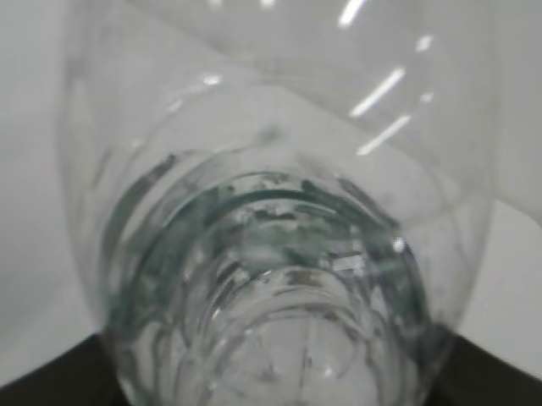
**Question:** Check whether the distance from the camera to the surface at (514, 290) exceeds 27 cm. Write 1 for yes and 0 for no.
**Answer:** 1

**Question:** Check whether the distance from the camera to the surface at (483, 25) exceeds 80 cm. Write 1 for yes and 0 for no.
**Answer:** 0

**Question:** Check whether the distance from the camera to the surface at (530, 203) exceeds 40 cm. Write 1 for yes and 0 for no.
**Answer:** 1

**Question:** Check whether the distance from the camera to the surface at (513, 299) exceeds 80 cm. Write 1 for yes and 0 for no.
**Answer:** 0

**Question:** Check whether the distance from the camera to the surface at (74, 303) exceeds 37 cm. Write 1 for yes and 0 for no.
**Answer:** 0

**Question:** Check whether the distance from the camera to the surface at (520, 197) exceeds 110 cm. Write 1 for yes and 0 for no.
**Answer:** 0

